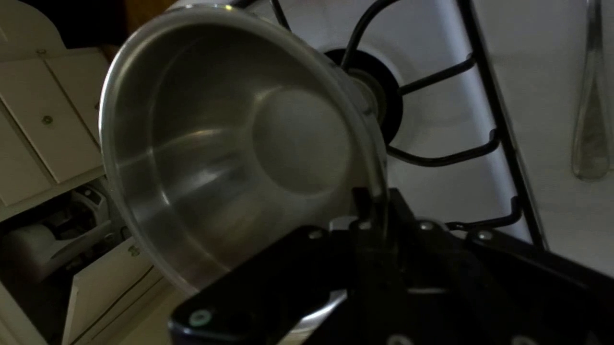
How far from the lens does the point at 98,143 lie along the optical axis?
142.0 centimetres

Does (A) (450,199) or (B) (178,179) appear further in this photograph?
(A) (450,199)

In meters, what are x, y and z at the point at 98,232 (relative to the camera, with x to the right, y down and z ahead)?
(-0.875, 0.241, 1.458)

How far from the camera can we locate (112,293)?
3.760 ft

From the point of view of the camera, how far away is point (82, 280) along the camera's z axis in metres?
0.900

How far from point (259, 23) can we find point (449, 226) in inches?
9.44

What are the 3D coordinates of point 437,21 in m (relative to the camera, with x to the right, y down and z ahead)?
(0.091, -0.109, 0.250)

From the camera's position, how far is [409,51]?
26.8 centimetres

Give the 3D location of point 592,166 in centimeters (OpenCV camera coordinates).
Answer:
(19.5, -0.6, 24.3)

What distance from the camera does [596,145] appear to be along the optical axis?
23.8cm

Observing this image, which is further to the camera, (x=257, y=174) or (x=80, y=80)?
(x=80, y=80)

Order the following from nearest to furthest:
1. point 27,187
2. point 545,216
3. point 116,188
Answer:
1. point 116,188
2. point 545,216
3. point 27,187

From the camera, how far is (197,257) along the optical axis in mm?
233

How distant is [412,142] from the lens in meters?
0.293

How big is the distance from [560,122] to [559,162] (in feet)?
0.097

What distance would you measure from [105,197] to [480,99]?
1554mm

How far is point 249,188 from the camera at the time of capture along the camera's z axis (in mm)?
252

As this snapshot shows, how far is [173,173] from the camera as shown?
23.6 cm

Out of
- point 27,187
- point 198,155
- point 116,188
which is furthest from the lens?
point 27,187

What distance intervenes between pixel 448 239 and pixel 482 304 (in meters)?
0.041

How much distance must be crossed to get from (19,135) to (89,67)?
1.439ft

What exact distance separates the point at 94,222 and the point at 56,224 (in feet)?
0.449

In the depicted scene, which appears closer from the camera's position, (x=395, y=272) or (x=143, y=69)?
(x=395, y=272)
